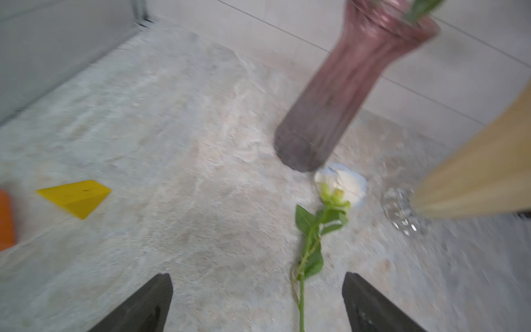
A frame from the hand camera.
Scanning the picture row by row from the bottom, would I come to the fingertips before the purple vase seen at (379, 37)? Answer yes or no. yes
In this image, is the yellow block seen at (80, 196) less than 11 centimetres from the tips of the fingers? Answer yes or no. no
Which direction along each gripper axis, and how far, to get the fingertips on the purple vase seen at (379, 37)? 12.4 centimetres to the right, 11.8 centimetres up, 16.7 centimetres forward
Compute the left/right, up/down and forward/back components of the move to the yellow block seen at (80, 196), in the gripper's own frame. 18.7 centimetres to the left, 2.0 centimetres down, 10.2 centimetres forward
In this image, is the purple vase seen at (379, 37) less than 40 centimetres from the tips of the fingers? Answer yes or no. yes
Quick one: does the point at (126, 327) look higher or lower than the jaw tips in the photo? lower
